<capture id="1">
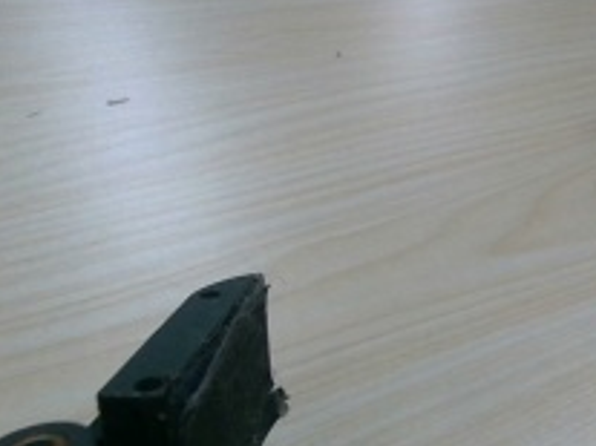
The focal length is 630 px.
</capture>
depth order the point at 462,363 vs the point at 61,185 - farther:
The point at 61,185
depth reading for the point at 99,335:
182 mm
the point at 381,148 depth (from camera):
256 mm
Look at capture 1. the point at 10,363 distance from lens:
175 mm
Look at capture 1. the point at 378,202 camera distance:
226 mm
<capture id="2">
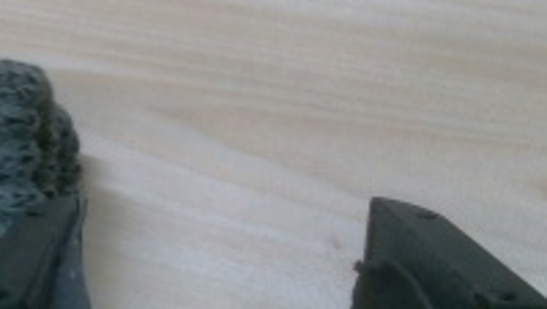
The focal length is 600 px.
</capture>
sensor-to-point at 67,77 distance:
173 mm
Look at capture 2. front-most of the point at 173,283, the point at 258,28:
The point at 173,283
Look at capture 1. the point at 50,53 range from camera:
331 mm
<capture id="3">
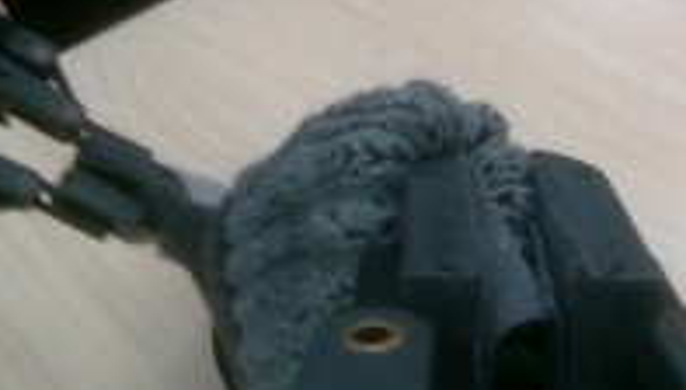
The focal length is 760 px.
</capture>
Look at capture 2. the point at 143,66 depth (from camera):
175 mm
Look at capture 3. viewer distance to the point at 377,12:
567 mm
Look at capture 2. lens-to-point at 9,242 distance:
78 mm
